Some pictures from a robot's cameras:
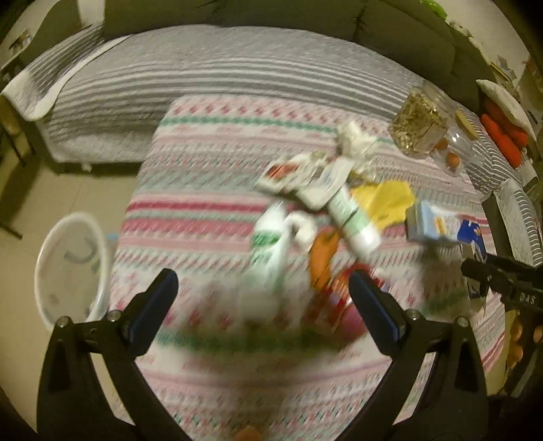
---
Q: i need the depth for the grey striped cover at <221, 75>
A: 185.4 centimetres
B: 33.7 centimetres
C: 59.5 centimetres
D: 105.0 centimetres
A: B: 33.7 centimetres
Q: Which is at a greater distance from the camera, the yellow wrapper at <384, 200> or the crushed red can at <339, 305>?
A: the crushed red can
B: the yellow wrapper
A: B: the yellow wrapper
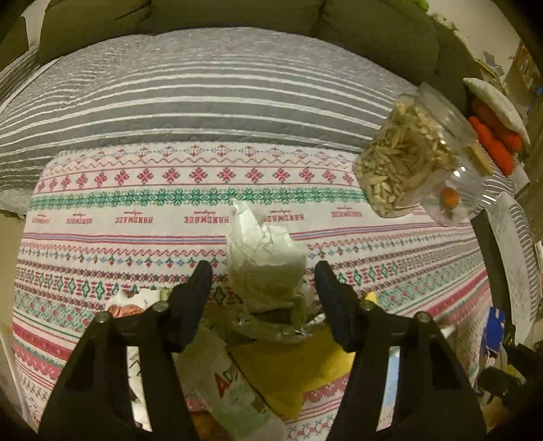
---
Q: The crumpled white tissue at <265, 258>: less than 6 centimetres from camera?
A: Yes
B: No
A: B: No
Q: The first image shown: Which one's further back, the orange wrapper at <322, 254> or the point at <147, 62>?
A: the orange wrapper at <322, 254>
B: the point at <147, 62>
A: B: the point at <147, 62>
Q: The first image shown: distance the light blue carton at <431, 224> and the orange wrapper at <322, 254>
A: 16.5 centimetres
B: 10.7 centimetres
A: A: 16.5 centimetres
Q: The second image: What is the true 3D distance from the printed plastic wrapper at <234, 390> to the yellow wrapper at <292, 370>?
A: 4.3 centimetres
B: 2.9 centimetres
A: A: 4.3 centimetres
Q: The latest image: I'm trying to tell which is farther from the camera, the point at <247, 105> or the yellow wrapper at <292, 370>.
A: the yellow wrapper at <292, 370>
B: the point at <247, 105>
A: B: the point at <247, 105>
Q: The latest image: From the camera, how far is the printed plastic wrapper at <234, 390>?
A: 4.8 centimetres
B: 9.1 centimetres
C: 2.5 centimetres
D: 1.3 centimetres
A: B: 9.1 centimetres
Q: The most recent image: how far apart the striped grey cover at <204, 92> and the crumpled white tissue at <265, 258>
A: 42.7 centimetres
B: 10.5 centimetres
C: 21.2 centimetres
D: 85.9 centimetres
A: C: 21.2 centimetres
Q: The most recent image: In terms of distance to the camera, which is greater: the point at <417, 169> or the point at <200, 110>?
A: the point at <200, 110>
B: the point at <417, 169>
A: A: the point at <200, 110>
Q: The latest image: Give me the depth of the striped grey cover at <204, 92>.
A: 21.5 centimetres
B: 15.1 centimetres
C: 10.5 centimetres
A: A: 21.5 centimetres
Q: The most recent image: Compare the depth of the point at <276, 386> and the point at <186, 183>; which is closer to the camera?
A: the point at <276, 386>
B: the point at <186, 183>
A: A: the point at <276, 386>
